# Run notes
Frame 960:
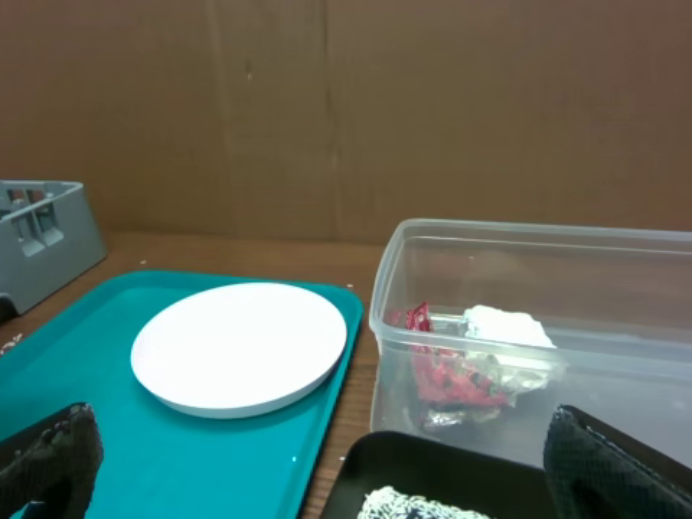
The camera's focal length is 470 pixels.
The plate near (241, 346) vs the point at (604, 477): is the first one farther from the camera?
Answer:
yes
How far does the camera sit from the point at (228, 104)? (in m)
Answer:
approximately 0.59 m
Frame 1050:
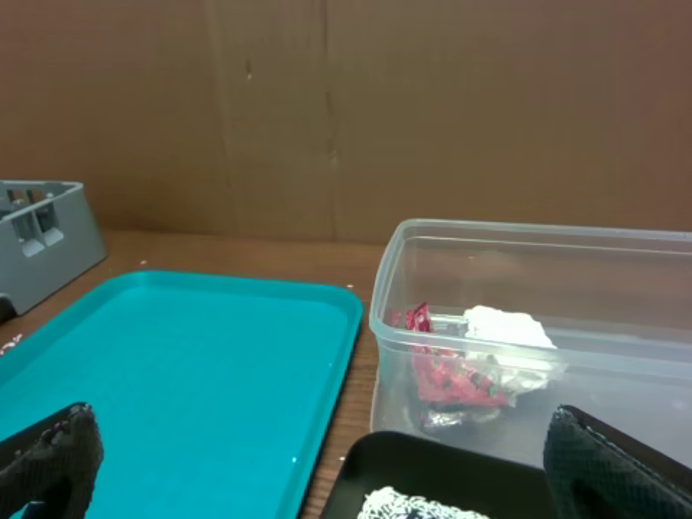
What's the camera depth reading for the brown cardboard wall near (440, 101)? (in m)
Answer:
approximately 0.54 m
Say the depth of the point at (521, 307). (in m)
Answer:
approximately 0.44 m
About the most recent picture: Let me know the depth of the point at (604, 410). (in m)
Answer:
approximately 0.26 m
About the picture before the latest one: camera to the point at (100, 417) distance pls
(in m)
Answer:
approximately 0.35 m
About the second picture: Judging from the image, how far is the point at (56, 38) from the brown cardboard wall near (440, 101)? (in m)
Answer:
approximately 0.52 m
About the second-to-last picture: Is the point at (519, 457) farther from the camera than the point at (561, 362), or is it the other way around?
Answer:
the point at (519, 457)
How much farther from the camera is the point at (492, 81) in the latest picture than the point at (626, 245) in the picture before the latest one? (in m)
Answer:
0.13 m
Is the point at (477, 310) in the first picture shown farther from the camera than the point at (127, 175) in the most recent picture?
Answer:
no
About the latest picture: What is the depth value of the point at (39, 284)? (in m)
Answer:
approximately 0.51 m
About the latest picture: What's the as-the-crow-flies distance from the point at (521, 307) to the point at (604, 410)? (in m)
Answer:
approximately 0.18 m
